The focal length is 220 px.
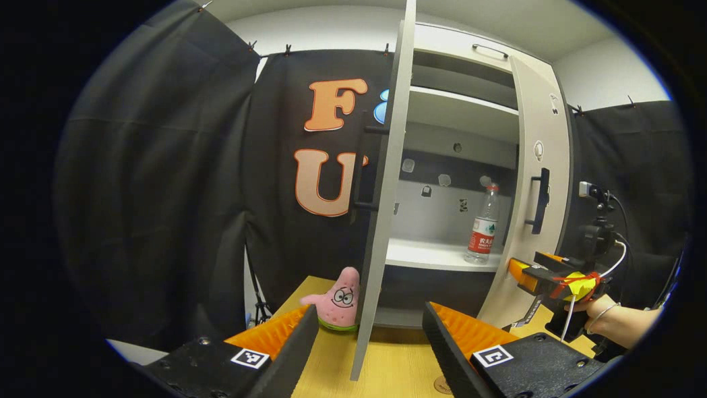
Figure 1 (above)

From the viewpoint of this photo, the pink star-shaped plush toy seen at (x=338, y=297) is fifty-nine centimetres away.
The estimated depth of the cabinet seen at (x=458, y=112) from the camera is fifty-three centimetres.
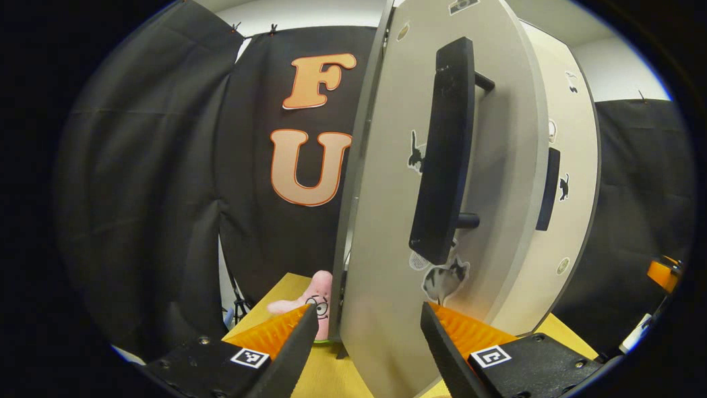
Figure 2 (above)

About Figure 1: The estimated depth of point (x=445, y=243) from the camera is sixty-six centimetres.
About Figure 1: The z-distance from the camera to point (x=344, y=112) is eighty-nine centimetres.
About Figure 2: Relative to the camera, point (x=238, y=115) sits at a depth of seventy-six centimetres.
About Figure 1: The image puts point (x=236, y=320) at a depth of eighty-one centimetres.
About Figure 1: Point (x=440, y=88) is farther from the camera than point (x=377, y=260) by forty-two centimetres.
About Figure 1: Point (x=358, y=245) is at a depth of ninety-five centimetres.
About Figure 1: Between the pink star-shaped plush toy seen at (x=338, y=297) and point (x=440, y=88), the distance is eighty-seven centimetres.
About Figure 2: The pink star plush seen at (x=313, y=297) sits forty-seven centimetres from the camera.
